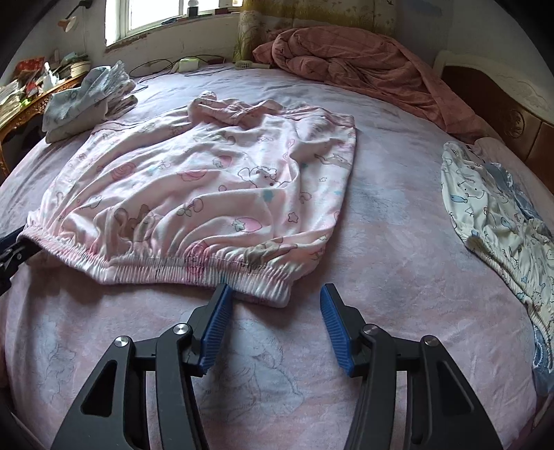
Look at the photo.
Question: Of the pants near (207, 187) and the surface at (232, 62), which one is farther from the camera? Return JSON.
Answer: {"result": "surface at (232, 62)"}

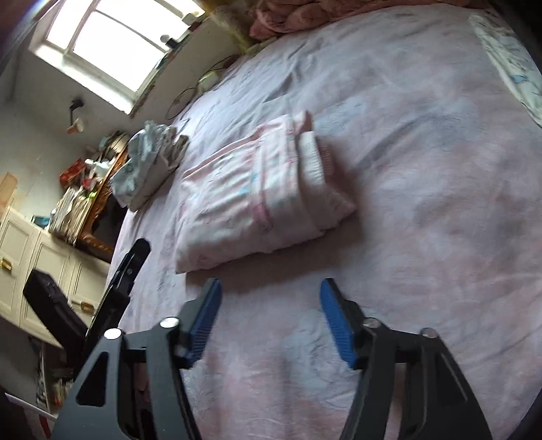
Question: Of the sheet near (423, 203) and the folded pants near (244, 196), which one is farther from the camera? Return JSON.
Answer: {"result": "folded pants"}

